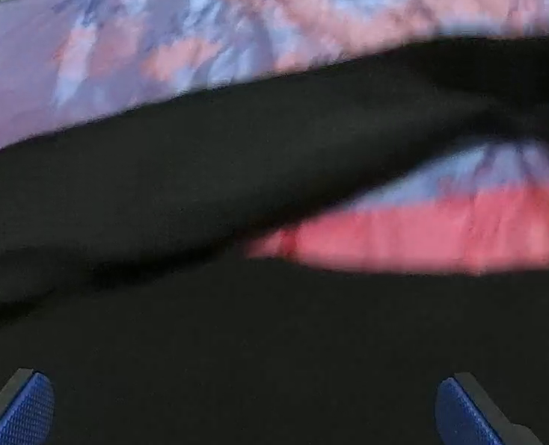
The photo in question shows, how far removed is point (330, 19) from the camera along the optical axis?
1.599 ft

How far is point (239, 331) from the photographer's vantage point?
0.275 metres

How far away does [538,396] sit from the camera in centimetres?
22.5

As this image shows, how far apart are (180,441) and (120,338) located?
0.262 feet

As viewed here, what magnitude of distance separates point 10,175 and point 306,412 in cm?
34.3

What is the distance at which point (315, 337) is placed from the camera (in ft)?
0.880

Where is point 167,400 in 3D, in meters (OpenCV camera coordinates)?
(-0.062, 0.105, 0.252)

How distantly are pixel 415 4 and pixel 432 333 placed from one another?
41.0cm

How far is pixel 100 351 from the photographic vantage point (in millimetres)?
274

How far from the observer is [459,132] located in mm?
364

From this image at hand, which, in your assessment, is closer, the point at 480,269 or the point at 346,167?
the point at 480,269

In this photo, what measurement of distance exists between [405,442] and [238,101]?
31.2 cm

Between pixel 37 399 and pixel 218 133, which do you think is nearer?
pixel 37 399

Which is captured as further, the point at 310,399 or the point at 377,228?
the point at 377,228

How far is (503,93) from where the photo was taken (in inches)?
14.24

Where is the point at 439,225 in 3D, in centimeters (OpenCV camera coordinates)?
(12.0, 0.2, 32.2)

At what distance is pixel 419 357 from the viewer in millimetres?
252
